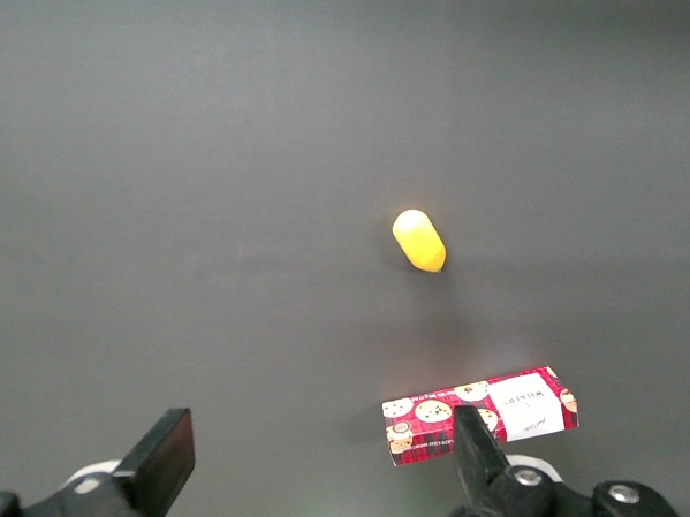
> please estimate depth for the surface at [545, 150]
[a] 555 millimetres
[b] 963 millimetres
[a] 555 millimetres
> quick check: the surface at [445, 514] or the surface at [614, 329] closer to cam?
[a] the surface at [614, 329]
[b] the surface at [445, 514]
[a] the surface at [614, 329]
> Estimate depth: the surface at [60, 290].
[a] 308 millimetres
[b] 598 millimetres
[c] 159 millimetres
[b] 598 millimetres
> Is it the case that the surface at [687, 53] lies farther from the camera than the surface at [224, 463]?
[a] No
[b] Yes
[a] No
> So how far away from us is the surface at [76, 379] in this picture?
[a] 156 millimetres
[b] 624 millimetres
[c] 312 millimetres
[b] 624 millimetres
